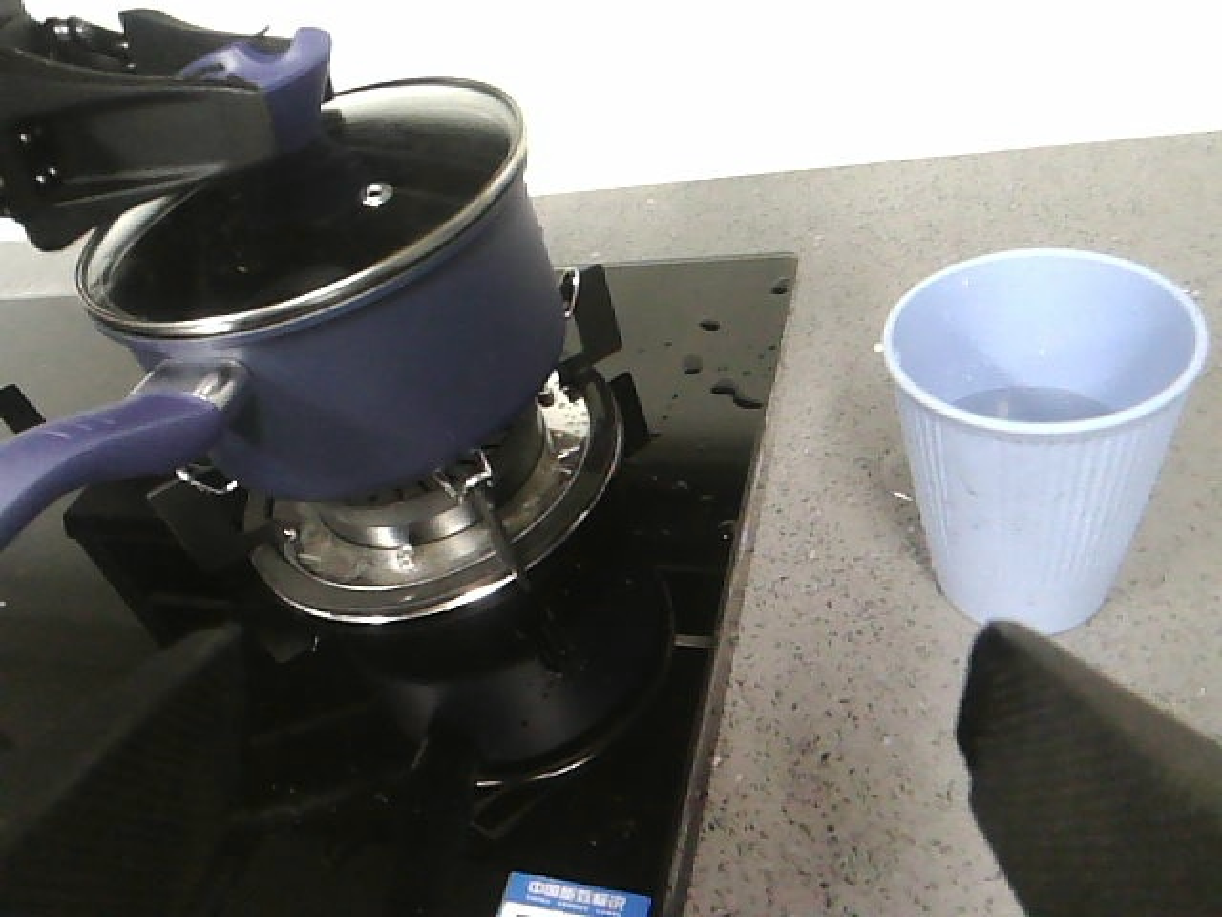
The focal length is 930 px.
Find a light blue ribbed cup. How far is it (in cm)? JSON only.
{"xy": [1045, 363], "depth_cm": 30.6}
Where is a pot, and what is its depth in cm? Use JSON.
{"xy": [340, 314], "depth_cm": 29.3}
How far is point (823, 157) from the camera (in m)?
0.58
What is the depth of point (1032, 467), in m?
0.25
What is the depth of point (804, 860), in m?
0.28
